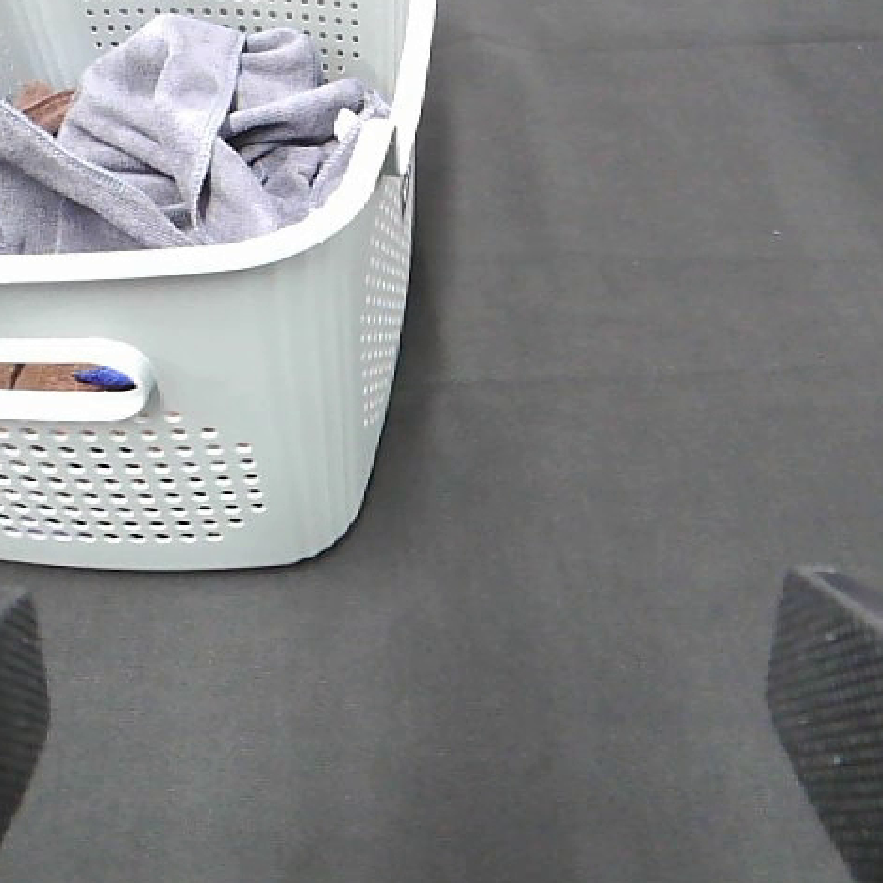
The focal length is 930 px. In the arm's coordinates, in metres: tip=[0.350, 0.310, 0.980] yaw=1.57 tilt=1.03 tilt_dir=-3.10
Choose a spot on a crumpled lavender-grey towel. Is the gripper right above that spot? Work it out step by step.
Crumpled lavender-grey towel: pixel (180, 133)
Spot straight below the gripper: below the picture
Error right in the picture ≈ -0.115 m
Error up in the picture ≈ 0.339 m
Picture right, in the arm's axes = (cos(yaw), sin(yaw)) = (cos(1.57), sin(1.57)) = (0.001, 1.000)
Picture up, in the arm's axes = (-sin(yaw), cos(yaw)) = (-1.000, 0.001)
Move = error right × picture right + error up × picture up = -0.115 × (0.001, 1.000) + 0.339 × (-1.000, 0.001) = (-0.339, -0.115) m
New position = tip + move = (0.350, 0.310) + (-0.339, -0.115) = (0.011, 0.195) m
Length of the move = √((-0.339)² + (-0.115)²) = 0.358 m
Lined up (within 0.02 m)? 0.358 ≥ 0.02, so no
